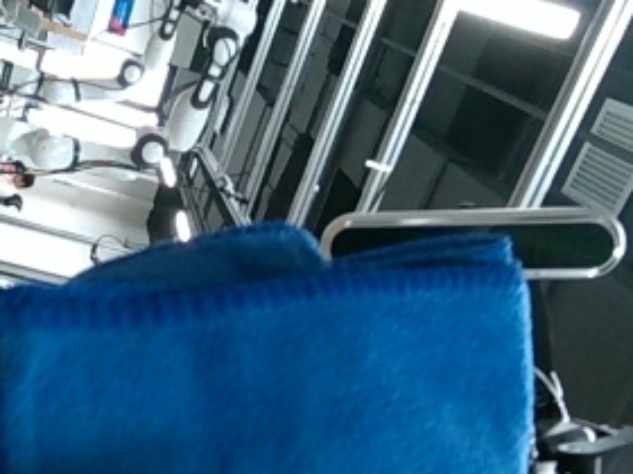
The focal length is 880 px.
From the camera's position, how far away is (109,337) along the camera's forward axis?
139 millimetres

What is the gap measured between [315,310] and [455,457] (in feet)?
0.132

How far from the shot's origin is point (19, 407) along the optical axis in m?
0.132

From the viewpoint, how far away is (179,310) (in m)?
0.143

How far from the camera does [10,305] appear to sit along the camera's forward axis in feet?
0.439

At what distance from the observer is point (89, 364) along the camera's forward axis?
0.449 feet

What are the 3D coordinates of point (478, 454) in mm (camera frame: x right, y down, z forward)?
(30, 41, 166)

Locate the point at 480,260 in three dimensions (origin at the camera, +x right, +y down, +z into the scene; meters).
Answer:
(0.031, 0.005, 0.171)

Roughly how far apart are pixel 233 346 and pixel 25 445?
3.7cm

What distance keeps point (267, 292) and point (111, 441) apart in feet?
0.118

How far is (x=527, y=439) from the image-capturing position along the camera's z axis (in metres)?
0.172

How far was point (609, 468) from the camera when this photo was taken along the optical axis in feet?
0.941

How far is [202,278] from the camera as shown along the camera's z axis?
0.155m

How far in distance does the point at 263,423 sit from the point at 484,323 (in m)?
0.048

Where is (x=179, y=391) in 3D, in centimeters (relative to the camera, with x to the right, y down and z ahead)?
(-2.3, 2.6, 14.3)

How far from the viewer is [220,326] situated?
0.146m
